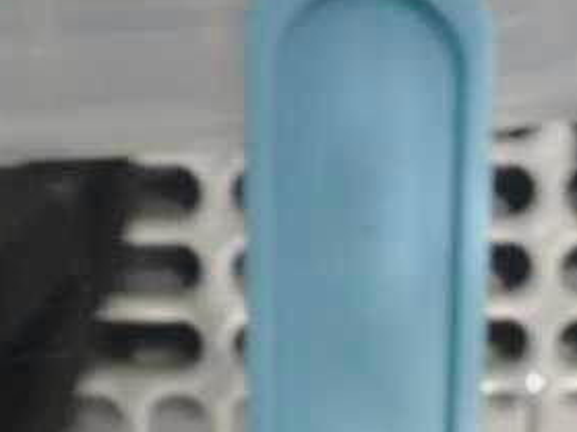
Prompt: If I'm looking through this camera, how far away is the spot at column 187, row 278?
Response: 237mm

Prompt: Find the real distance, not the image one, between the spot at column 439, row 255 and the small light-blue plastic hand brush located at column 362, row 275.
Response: 8mm

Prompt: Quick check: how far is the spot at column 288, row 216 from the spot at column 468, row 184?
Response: 19mm

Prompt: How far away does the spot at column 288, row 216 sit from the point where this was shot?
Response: 139mm

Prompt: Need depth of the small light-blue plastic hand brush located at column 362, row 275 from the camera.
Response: 141mm

